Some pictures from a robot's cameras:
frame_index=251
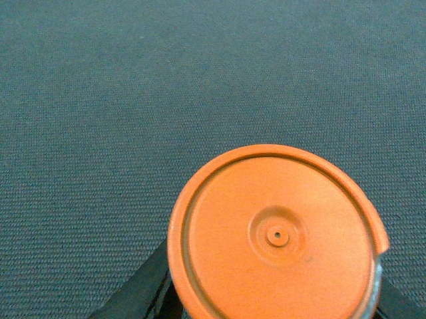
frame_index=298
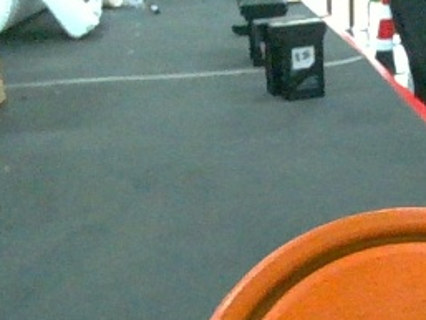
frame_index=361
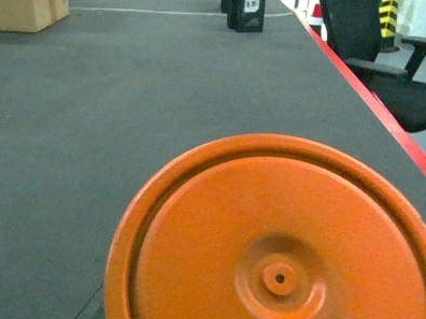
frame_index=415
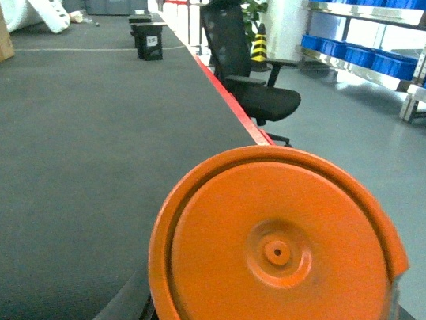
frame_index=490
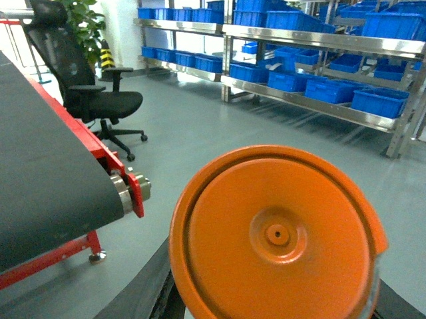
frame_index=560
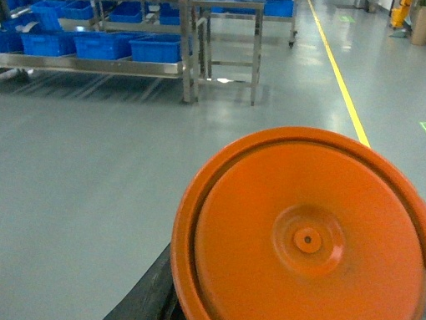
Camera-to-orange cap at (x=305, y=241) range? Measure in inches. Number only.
2.6
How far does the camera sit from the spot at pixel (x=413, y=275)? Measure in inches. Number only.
2.5
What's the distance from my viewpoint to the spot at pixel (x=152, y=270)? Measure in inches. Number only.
3.1
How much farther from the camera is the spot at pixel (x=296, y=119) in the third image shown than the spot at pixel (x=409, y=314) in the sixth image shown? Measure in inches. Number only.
27.4
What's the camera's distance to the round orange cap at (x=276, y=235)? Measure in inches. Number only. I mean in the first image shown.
2.5
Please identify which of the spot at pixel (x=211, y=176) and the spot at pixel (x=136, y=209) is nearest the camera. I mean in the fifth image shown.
spot at pixel (x=211, y=176)
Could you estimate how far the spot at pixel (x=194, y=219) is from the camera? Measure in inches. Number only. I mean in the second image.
32.0
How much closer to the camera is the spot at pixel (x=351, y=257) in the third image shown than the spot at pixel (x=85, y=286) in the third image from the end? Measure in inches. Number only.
11.2
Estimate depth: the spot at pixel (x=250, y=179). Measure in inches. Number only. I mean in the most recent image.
2.6
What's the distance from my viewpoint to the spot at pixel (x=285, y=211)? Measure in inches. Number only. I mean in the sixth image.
2.6
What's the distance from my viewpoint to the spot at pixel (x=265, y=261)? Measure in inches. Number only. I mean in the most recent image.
2.6
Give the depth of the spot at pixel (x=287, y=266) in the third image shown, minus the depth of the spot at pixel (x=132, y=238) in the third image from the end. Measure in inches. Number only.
-13.6
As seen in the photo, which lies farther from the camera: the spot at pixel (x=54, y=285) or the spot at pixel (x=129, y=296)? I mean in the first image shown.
spot at pixel (x=54, y=285)
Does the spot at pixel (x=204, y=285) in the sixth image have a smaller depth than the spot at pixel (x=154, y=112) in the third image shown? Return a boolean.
true
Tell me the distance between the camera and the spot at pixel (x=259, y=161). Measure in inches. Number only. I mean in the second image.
38.5
